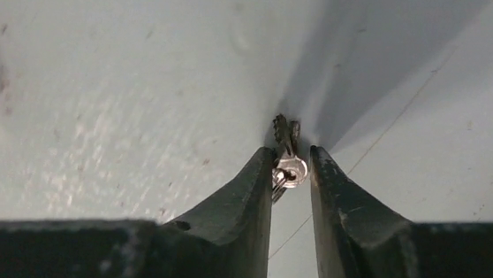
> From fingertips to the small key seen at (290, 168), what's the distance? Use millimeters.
7
